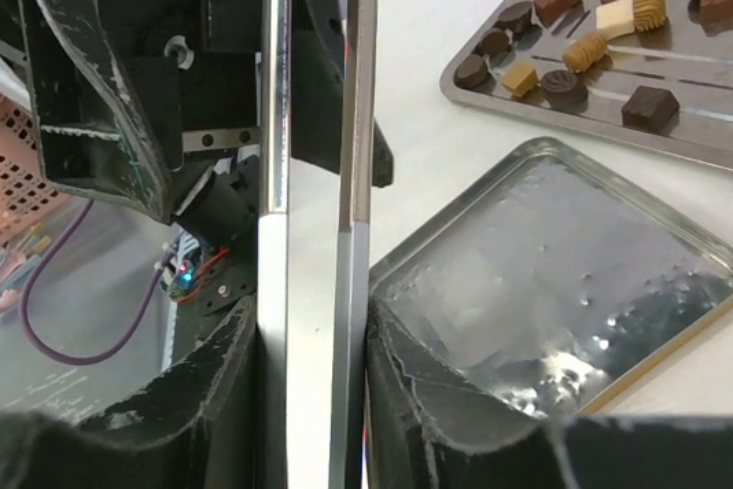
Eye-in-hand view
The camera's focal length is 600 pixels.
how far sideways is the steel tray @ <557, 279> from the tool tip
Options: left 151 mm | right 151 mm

right 151 mm

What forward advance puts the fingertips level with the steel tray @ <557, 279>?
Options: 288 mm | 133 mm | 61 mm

133 mm

